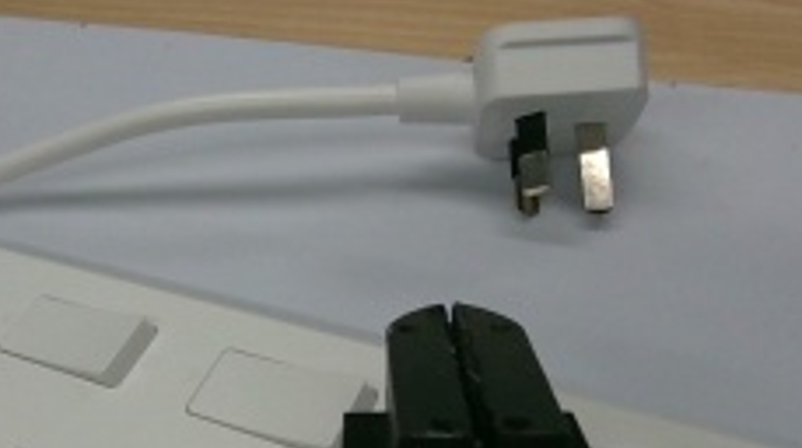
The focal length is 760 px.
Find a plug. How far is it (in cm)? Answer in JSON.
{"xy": [558, 68], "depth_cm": 15.7}
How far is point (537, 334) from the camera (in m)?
0.156
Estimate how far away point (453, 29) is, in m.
0.274
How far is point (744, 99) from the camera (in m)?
0.191
